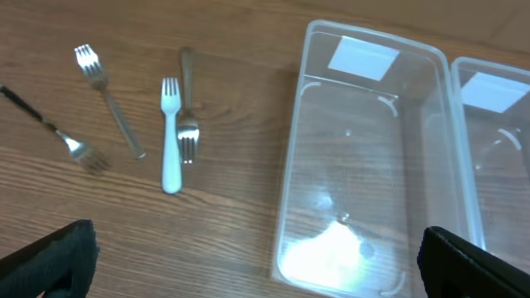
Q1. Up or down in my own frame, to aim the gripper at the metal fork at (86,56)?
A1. The gripper should go down.

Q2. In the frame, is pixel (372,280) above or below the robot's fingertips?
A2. In the frame, pixel (372,280) is below the robot's fingertips.

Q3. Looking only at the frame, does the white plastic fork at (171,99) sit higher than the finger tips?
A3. Yes.

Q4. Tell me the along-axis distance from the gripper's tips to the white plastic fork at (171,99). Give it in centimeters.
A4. 34.3 centimeters ahead.

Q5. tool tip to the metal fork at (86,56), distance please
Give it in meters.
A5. Estimated at 0.447 meters.

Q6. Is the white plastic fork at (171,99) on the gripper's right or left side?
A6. Pretty sure it's left.

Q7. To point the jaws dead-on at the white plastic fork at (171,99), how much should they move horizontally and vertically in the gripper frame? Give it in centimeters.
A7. Move 11.9 centimeters left and 9.9 centimeters down.

